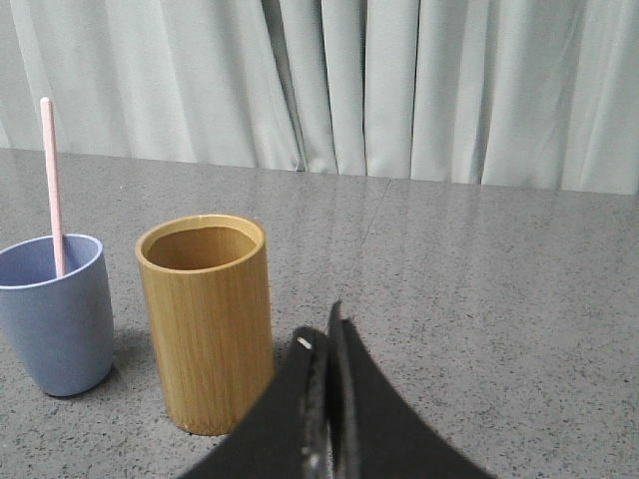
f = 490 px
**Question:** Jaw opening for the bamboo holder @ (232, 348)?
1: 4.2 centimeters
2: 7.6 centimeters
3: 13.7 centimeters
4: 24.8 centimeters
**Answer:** 2

